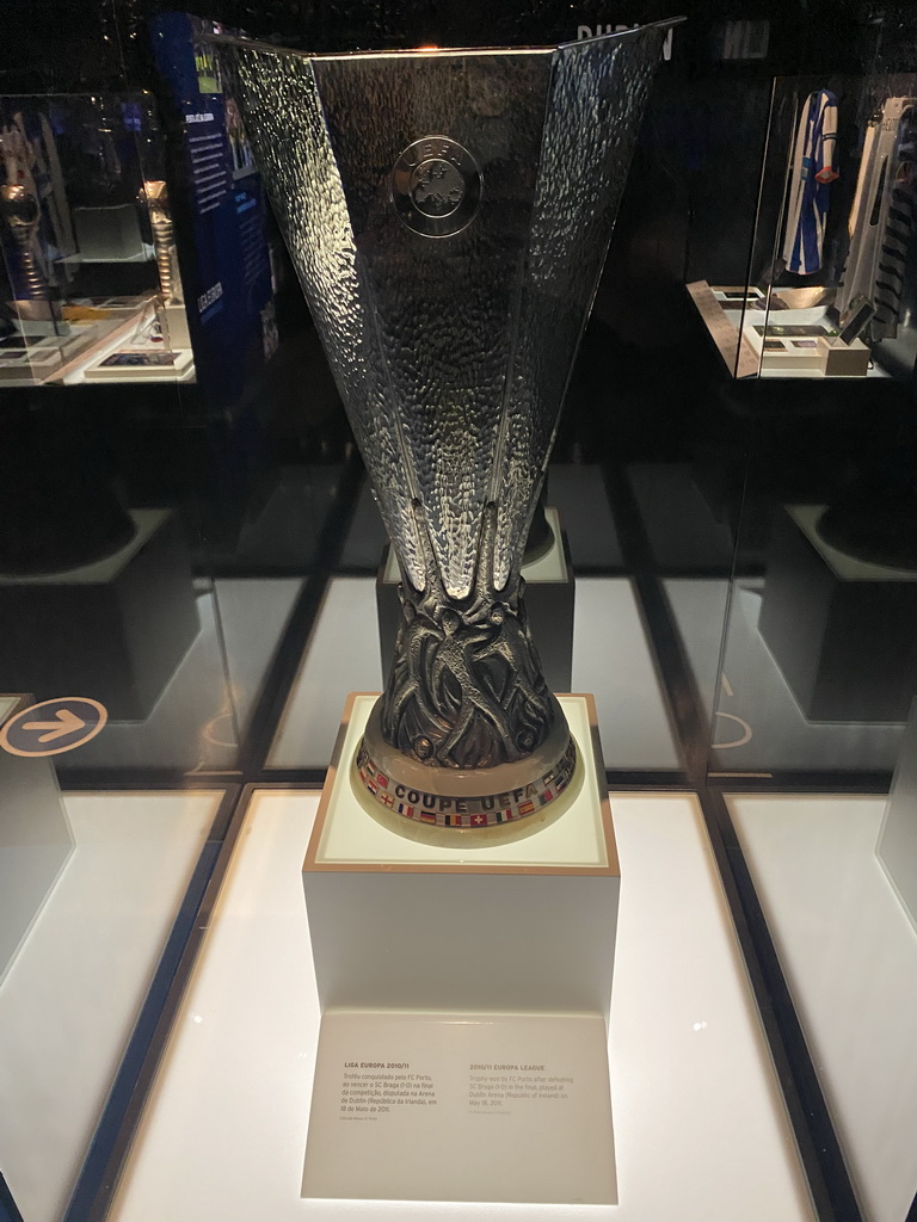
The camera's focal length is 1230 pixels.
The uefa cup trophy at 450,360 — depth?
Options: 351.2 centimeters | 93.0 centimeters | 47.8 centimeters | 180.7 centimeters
93.0 centimeters
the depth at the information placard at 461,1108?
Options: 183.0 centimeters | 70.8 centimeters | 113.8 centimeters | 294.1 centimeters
113.8 centimeters
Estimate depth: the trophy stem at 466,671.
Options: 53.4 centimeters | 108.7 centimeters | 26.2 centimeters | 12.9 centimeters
108.7 centimeters
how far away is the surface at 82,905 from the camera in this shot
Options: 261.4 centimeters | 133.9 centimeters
133.9 centimeters
